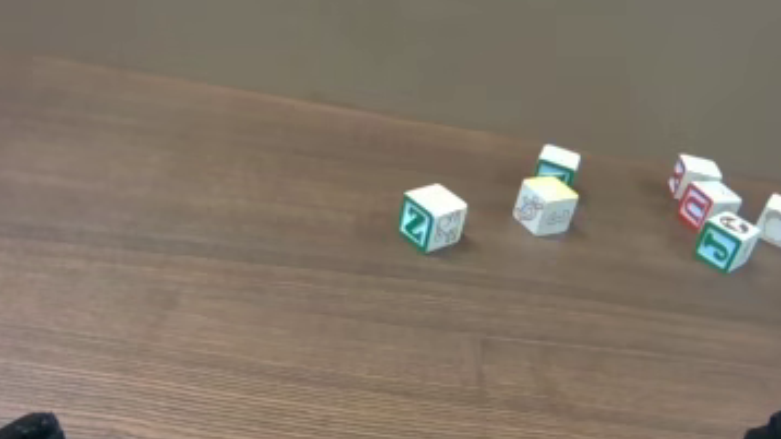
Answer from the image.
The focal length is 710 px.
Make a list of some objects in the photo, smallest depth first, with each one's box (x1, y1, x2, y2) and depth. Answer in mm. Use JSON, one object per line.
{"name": "white cube block", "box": [399, 183, 467, 253], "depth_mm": 442}
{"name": "white cube block", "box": [513, 177, 578, 236], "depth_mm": 488}
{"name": "white cube block", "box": [696, 212, 761, 273], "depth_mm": 499}
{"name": "white cube block", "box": [534, 144, 580, 186], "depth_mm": 540}
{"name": "white cube block", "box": [678, 181, 742, 229], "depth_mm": 550}
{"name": "white cube block", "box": [668, 155, 722, 199], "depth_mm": 581}

